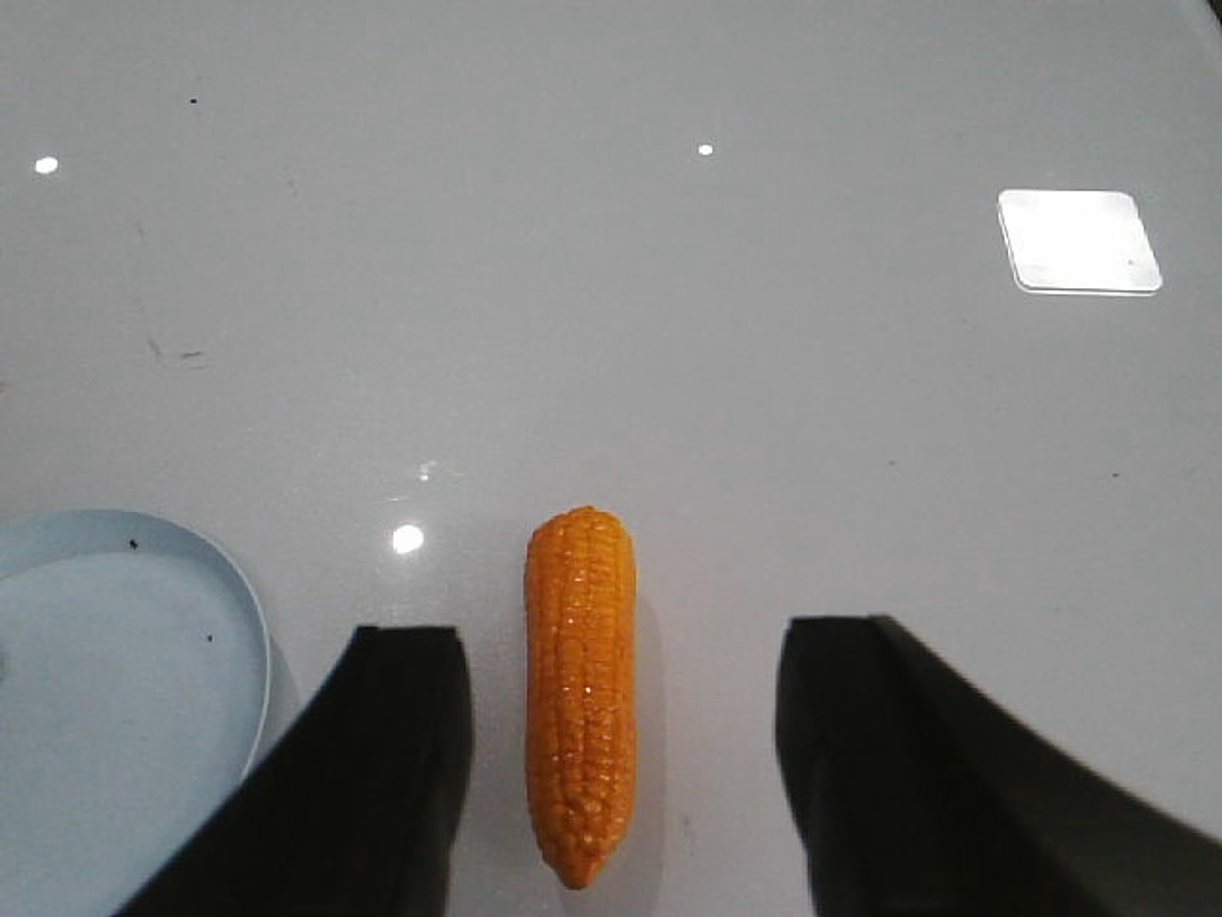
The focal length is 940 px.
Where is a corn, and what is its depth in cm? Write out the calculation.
Position in the image: (579, 554)
Edges: (527, 697), (632, 697)
Apparent size = 632 - 527 = 105 px
True size: about 3.7 cm
Depth = focal length * true size / apparent size = 940 * 3.7 / 105 = 33.1 cm
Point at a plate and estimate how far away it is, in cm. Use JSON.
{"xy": [134, 635], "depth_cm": 38.7}
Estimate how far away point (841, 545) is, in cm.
40.7
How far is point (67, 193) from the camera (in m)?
0.552
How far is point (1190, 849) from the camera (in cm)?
7.3
